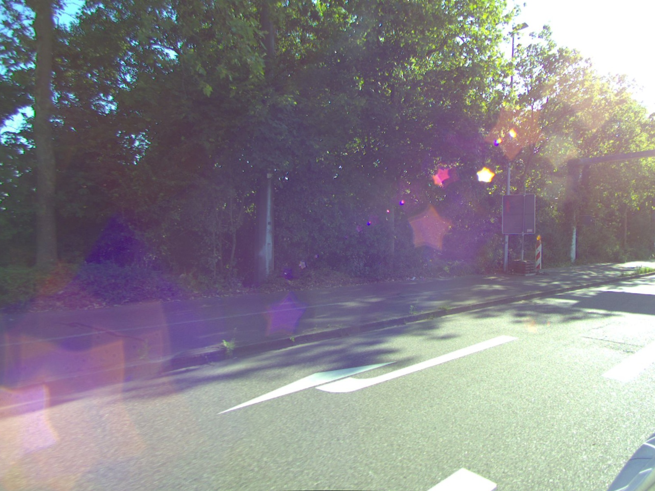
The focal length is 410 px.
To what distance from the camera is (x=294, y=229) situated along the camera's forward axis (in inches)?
428

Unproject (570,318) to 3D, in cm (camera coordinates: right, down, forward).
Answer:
(482, 139, 803)

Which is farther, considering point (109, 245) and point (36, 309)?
point (109, 245)

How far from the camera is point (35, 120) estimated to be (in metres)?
7.46

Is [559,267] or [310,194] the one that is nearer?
[310,194]

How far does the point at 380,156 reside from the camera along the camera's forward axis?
1213 centimetres

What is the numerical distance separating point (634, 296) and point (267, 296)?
33.0 feet

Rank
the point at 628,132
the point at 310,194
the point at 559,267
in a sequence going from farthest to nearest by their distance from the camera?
1. the point at 628,132
2. the point at 559,267
3. the point at 310,194

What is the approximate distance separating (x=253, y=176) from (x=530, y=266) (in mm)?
12559

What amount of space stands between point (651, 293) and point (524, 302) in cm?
513

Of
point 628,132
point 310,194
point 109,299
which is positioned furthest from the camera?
point 628,132

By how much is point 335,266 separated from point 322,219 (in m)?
2.92

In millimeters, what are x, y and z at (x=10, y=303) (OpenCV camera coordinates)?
(-5320, 932, 6867)

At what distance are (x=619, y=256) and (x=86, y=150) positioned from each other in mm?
33120

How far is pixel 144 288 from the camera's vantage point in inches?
326

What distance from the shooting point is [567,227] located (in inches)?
969

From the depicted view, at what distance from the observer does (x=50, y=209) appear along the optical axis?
25.6ft

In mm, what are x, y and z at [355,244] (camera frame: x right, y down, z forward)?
(856, -42, 12398)

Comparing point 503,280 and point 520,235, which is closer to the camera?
point 503,280

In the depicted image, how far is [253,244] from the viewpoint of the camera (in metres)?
11.2

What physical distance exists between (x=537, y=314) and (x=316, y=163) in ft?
19.5

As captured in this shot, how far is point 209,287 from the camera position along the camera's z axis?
929 cm

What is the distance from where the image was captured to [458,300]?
9.41m
